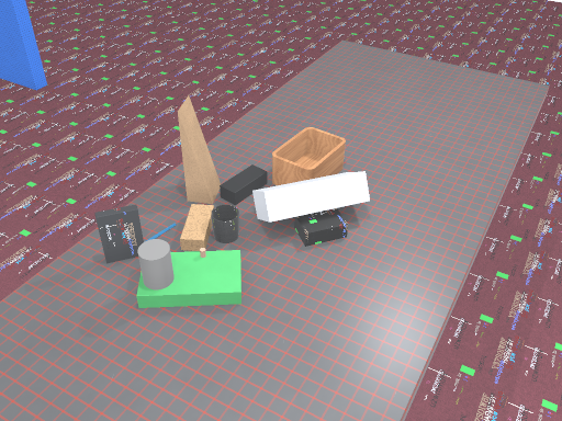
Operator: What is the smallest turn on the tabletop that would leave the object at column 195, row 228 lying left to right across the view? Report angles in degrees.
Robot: 86
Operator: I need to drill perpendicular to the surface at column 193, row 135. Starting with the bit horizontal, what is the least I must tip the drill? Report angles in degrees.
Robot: 14
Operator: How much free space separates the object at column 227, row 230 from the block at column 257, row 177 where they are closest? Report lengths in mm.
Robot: 55
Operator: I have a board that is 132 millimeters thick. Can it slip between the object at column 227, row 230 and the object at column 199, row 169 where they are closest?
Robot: No.
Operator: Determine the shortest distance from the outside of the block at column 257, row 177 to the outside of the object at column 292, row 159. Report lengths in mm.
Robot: 10
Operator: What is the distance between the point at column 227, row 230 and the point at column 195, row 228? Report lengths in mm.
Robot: 50
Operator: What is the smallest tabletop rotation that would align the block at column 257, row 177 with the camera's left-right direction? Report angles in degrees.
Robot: 51
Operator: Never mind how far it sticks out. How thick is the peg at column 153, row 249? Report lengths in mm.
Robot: 42
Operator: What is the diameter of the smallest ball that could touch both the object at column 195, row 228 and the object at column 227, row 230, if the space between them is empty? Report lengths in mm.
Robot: 5
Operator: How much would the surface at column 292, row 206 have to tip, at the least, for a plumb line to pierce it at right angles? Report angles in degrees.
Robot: 56
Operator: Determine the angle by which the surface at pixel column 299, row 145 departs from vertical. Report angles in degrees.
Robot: 0
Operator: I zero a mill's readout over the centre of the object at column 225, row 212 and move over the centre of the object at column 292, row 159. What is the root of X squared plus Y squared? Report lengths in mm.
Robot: 220
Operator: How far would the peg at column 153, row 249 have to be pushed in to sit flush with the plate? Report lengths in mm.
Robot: 55
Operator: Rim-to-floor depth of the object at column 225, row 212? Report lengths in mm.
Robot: 40
